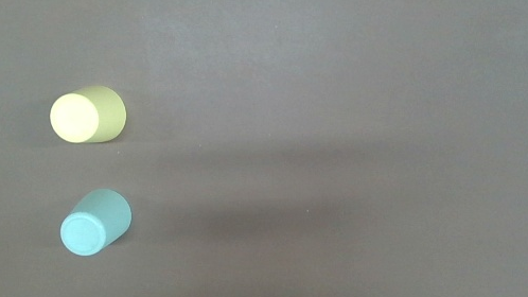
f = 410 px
The longest visible dimension of the blue cup at (100, 220) is 10.1 cm.
The physical width of the yellow cup at (88, 115) comes out to 6.7 cm.
The blue cup at (100, 220) is roughly 6.4 cm across.
The distance from the camera to the blue cup at (100, 220) is 50.0 cm.
At full length, the yellow cup at (88, 115) measures close to 9.6 cm.
